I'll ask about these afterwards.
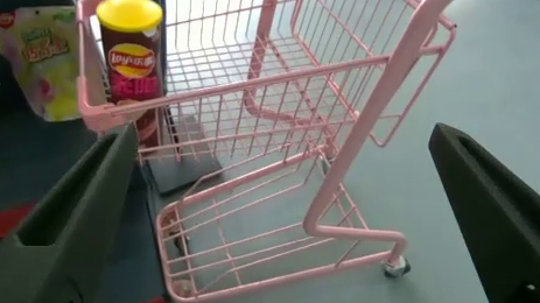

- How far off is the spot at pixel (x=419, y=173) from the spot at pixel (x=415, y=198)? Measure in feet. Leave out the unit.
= 0.3
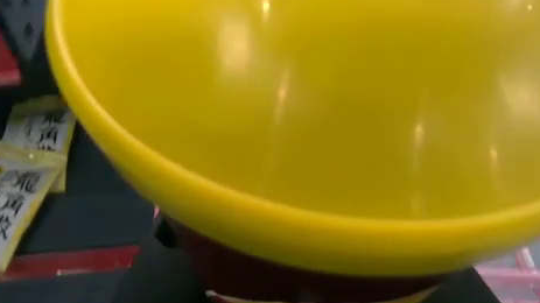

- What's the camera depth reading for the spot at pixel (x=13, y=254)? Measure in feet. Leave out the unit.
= 1.7
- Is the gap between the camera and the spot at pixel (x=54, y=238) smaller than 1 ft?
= no
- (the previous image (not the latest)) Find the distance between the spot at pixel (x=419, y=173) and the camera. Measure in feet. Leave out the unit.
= 4.2
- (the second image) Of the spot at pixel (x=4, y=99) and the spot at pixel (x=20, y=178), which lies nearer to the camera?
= spot at pixel (x=20, y=178)
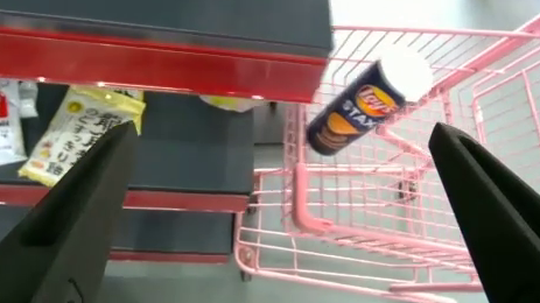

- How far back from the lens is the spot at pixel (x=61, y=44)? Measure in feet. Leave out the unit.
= 0.8
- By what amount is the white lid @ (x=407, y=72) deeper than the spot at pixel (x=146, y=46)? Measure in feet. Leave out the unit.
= 0.6
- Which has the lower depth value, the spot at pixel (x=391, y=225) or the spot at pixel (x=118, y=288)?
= spot at pixel (x=118, y=288)
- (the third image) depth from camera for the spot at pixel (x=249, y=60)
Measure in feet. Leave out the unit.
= 0.9
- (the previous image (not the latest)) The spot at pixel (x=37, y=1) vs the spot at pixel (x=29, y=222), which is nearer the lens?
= spot at pixel (x=37, y=1)
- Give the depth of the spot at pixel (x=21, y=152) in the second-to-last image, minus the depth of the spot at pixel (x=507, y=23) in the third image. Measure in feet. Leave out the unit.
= -3.6
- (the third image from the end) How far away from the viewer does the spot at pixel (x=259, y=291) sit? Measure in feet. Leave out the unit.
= 3.3
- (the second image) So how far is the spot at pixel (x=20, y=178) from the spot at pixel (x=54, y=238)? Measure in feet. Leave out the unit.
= 0.4
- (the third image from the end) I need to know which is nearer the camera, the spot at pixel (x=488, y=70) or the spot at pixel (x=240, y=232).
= spot at pixel (x=240, y=232)
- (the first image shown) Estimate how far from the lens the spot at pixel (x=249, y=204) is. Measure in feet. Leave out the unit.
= 3.8
